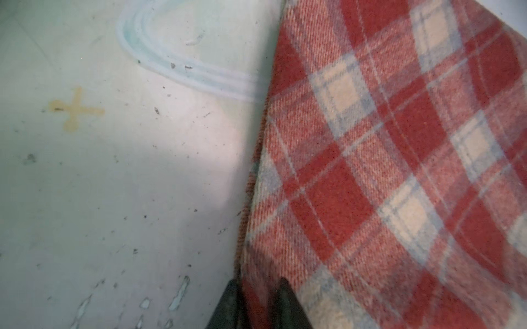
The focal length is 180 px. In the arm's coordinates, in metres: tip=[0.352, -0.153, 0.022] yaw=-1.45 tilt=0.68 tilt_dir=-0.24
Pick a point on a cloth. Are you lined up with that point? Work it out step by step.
Cloth: at (385, 215)
Where the gripper would land if lowered straight down: (254, 286)
Error right in the image ≈ 0.079 m
Error up in the image ≈ 0.033 m
Image right, in the arm's axes = (cos(yaw), sin(yaw)) = (cos(-1.45), sin(-1.45)) = (0.121, -0.993)
Image up, in the arm's axes = (-sin(yaw), cos(yaw)) = (0.993, 0.121)
Move = error right · image right + error up · image up = 0.079 · (0.121, -0.993) + 0.033 · (0.993, 0.121) = (0.042, -0.074) m
New position = tip + move = (0.352, -0.153) + (0.042, -0.074) = (0.394, -0.227) m
Distance to move = √(0.042² + (-0.074)²) = 0.085 m
Lined up (within 0.02 m)? 0.085 ≥ 0.02, so no
